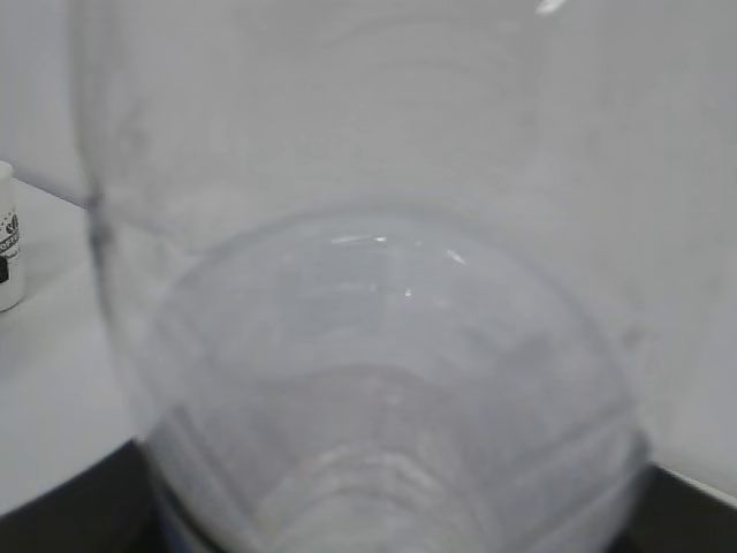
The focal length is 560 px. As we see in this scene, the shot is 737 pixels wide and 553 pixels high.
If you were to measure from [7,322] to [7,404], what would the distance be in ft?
0.341

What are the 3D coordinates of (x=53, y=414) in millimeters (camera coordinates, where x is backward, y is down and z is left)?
(-407, 113, 227)

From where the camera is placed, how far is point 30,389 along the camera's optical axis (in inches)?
16.72

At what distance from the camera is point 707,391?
0.355 m

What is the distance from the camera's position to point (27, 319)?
0.493 metres

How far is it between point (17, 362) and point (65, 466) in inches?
4.86

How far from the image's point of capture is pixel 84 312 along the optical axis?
1.647 ft

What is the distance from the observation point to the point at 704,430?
36.3cm

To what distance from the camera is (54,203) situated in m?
0.668

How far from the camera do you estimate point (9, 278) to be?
493mm

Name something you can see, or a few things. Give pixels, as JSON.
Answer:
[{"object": "Nongfu Spring water bottle", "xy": [380, 347]}]

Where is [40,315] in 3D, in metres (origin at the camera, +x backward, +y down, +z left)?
(-0.499, 0.052, 0.289)

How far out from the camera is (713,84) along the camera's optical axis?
11.44 inches
